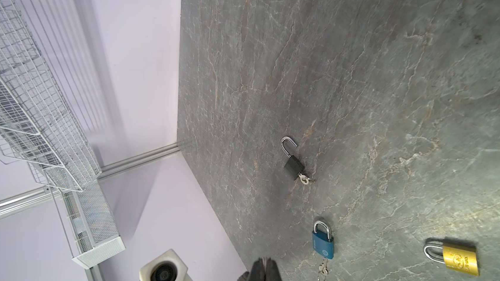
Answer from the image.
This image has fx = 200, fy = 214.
After a quarter turn counterclockwise, is the black padlock at pixel (x=293, y=166) below or above the brass padlock at pixel (x=459, y=257)?
[A] below
[B] above
A

If you average the pixel positions of the blue padlock at pixel (x=323, y=240) and the brass padlock at pixel (x=459, y=257), is the result to the right or left of the brass padlock at pixel (x=459, y=257)?
[A] left
[B] right
A

In a depth map where nearer surfaces are rendered brighter, which of the brass padlock at pixel (x=459, y=257) or the black padlock at pixel (x=293, y=166) would appear brighter?
[A] the black padlock
[B] the brass padlock
B

Is the claim 'the blue padlock at pixel (x=323, y=240) is nearer the camera than the brass padlock at pixel (x=459, y=257)' true?
[A] no
[B] yes
A

